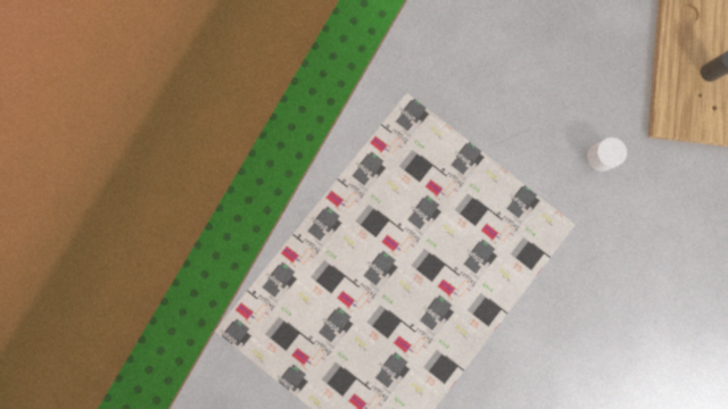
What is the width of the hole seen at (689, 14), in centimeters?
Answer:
2
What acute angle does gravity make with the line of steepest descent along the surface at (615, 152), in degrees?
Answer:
90
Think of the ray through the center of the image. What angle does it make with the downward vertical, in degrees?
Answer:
6
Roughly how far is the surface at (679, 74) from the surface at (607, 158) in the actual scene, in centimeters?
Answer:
12
